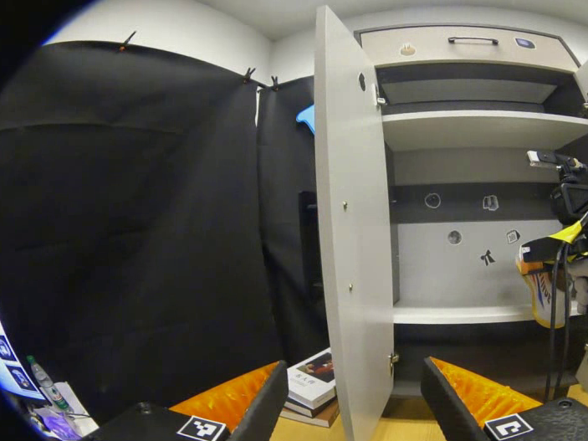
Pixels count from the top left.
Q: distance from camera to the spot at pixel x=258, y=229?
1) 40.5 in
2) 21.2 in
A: 1)
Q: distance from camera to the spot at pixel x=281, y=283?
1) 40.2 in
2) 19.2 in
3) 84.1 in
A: 1)
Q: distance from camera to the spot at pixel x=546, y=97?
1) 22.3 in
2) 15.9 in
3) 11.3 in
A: 2)
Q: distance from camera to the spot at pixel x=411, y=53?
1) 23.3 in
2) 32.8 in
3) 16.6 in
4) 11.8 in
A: 3)
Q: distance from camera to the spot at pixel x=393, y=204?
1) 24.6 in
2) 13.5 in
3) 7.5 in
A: 1)
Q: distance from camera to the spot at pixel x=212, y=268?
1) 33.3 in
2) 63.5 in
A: 1)
